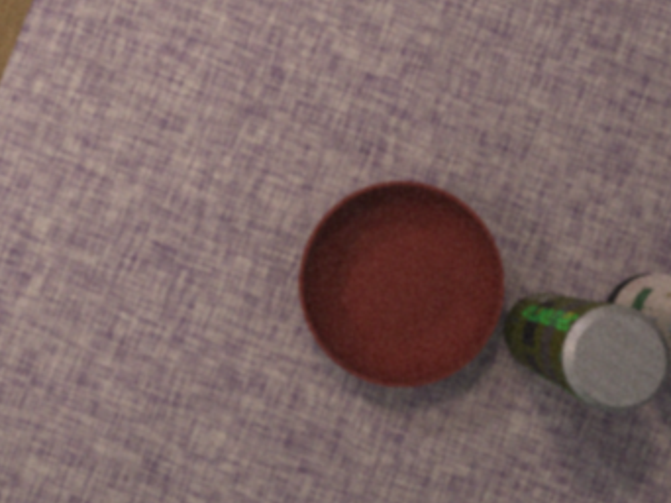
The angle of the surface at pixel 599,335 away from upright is 90°.
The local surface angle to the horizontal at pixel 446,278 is 2°.
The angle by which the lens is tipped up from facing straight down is 1°.
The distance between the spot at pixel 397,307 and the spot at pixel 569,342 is 145 mm.
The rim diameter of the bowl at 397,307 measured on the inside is 124 mm.
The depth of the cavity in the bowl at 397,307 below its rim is 34 mm.
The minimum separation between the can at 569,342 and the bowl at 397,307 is 13 mm.
